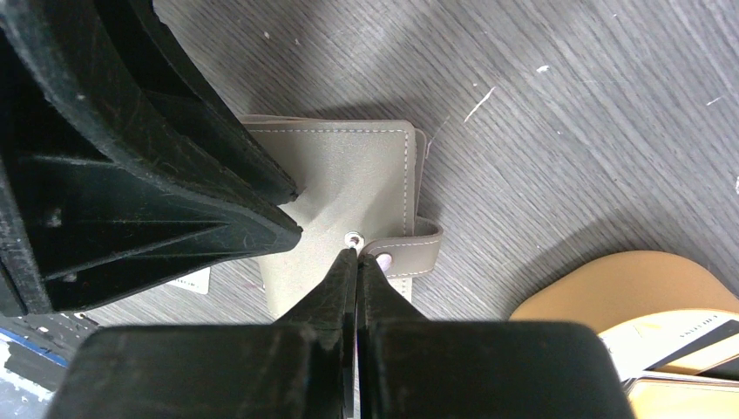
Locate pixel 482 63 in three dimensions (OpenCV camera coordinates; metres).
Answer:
(0.043, -0.056, 0.138)

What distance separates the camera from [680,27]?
0.410ft

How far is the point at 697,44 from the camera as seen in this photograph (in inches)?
5.00

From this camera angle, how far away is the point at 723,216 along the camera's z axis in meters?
0.16

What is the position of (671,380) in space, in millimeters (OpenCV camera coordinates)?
(162, 88, 197)

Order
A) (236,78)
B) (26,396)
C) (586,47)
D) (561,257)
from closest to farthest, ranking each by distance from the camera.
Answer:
(586,47)
(236,78)
(561,257)
(26,396)

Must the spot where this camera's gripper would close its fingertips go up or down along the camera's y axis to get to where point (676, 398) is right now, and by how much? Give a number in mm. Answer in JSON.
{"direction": "down", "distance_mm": 82}

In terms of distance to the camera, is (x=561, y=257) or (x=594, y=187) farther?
(x=561, y=257)

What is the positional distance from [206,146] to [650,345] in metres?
0.22

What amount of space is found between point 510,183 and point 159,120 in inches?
5.30

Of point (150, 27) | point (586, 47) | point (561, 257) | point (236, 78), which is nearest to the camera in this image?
point (150, 27)

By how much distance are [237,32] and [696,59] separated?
16.5 cm

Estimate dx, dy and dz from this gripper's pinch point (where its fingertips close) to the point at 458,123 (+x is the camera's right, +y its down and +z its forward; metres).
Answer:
(0.041, -0.054, 0.002)

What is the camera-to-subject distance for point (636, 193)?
0.16 metres

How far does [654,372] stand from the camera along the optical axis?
0.20 meters

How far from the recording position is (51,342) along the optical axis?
26.6 cm

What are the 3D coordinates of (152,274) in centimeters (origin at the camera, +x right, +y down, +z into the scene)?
(-6.9, 1.9, 12.1)

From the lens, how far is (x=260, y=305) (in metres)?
0.22

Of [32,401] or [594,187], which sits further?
[32,401]

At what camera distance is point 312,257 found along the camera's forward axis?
174 millimetres

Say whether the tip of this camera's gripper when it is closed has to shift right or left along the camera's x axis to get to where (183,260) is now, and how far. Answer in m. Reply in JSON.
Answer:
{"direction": "left", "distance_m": 0.059}

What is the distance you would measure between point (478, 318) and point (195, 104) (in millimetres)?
173

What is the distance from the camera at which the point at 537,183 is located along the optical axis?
161 millimetres

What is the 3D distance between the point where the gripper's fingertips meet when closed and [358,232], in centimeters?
1.6

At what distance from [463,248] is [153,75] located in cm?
14.4

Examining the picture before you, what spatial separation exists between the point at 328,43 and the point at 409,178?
59mm
